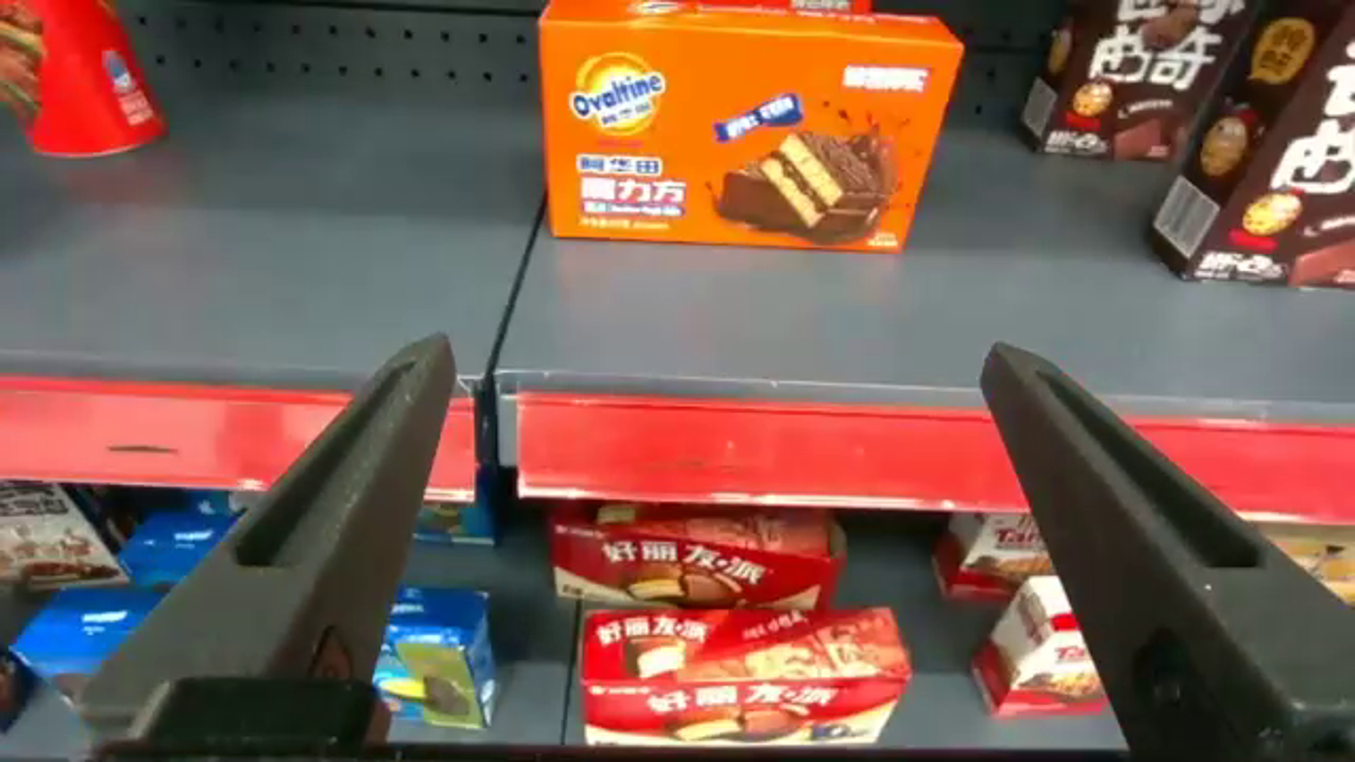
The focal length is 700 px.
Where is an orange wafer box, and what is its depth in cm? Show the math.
Pixel: (739, 123)
Endpoints: (545, 114), (936, 132)
Span in the image = √((936 − 545)² + (132 − 114)²) = 391 px
Physical span ≈ 16.4 cm
Distance from the camera = focal length × physical span ÷ span in the image = 700 × 16.4 ÷ 391 = 29.4 cm
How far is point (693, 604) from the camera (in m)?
0.59
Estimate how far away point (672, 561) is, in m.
0.56
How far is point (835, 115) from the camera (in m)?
0.29
